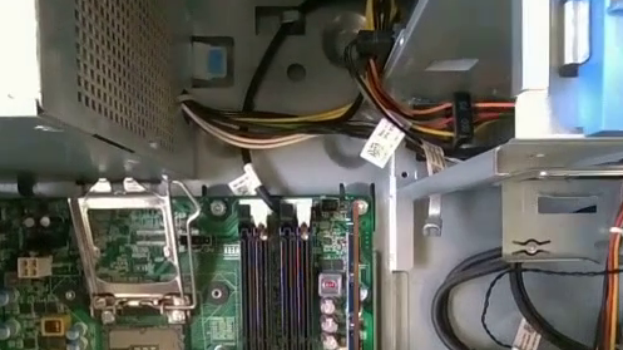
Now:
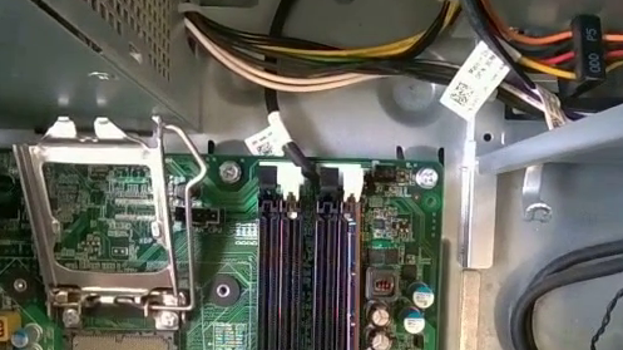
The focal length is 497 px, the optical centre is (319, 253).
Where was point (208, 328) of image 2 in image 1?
[206, 321]
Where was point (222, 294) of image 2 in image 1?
[216, 296]
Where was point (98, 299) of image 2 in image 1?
[127, 302]
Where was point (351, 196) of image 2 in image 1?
[303, 223]
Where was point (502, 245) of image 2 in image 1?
[421, 252]
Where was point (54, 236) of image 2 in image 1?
[95, 259]
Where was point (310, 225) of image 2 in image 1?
[276, 244]
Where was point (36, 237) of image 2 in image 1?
[84, 260]
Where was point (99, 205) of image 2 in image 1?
[125, 235]
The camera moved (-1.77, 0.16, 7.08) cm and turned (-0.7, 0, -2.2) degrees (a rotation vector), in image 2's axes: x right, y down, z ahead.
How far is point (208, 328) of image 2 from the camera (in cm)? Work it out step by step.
Same point in image 1: (206, 321)
Lens distortion: small
Without the rotation = (206, 321) rotated by (0.7, 0, 2.2) degrees = (204, 310)
Disparity in y = 310 − 328 = -18 px
Pixels from centre = 310 − 253 = 57 px
Depth = (focal length × move down − pixels from centre × move ahead) / disparity = (497 × 0.16 − 57 × 7.08) / (-18) = (79.52 − 403.56) / (-18) = -324.04 / (-18) = 18.0 cm
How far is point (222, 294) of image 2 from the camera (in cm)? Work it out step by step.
Same point in image 1: (216, 296)
Lens distortion: small
Without the rotation = (216, 296) rotated by (0.7, 0, 2.2) degrees = (215, 286)
Disparity in y = 286 − 294 = -8 px, too small to triangulate
Depth ≈ 18.3 cm
